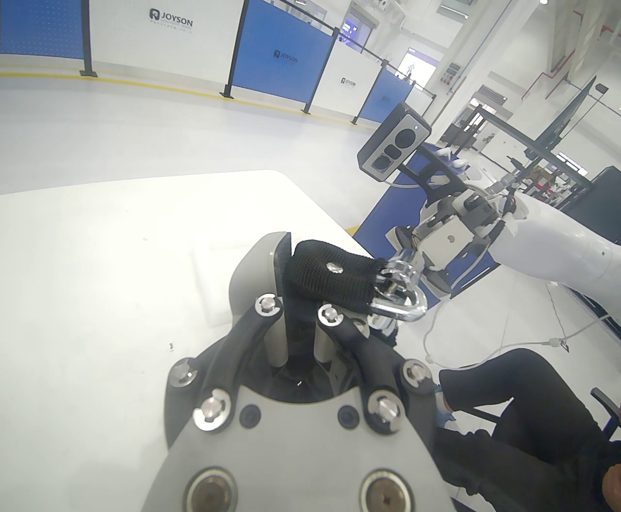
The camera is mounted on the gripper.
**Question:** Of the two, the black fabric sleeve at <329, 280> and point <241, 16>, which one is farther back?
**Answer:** point <241, 16>

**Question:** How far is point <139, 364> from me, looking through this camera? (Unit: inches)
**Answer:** 11.2 inches

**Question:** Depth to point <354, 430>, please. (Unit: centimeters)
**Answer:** 5.9 centimeters

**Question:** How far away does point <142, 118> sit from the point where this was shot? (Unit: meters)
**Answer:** 1.913 meters

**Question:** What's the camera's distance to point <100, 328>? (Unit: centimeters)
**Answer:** 29.3 centimeters

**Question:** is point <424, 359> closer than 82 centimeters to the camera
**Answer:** no

